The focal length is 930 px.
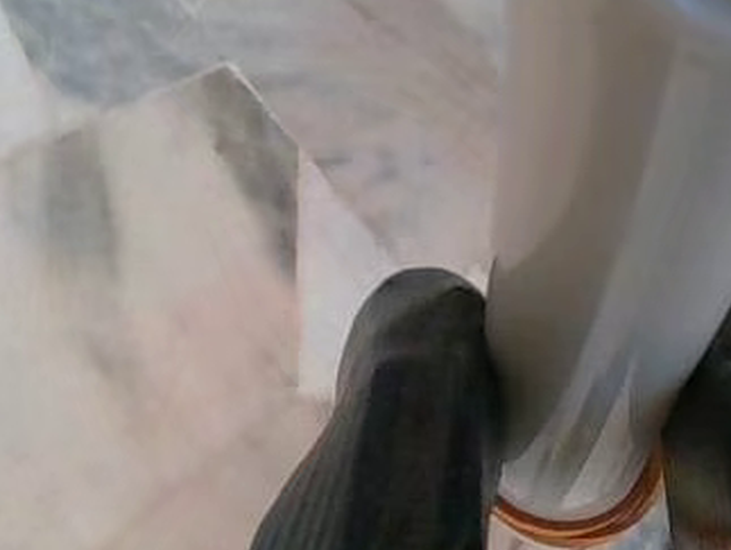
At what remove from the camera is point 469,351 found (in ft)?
0.271

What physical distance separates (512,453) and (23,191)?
2.496 ft

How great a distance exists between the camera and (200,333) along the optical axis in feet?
2.641

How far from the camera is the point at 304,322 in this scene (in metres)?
0.846

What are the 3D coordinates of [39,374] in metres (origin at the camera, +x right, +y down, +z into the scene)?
(-0.245, 0.076, 0.745)

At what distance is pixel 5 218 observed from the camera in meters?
0.779

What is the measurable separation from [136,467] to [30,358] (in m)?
0.116

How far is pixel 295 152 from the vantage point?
0.904 metres

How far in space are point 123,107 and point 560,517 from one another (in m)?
0.805

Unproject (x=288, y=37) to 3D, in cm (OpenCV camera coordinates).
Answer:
(-7.5, -24.0, 95.1)

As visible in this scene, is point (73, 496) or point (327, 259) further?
point (327, 259)

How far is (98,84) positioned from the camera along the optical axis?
33.50 inches

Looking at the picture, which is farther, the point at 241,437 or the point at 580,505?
the point at 241,437

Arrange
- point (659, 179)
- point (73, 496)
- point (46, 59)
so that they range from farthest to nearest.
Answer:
point (46, 59)
point (73, 496)
point (659, 179)

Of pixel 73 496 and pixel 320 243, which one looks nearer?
pixel 73 496

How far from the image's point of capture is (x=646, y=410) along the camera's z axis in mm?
81

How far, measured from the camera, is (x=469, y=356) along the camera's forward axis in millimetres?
82

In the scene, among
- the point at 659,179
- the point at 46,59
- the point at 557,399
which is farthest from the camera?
the point at 46,59

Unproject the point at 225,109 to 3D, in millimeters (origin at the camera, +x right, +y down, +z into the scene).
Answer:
(-128, -155, 890)

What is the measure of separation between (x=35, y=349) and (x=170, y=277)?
121mm

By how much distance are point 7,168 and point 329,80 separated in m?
0.317

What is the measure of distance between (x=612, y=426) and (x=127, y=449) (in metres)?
0.707

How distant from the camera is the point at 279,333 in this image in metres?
0.832
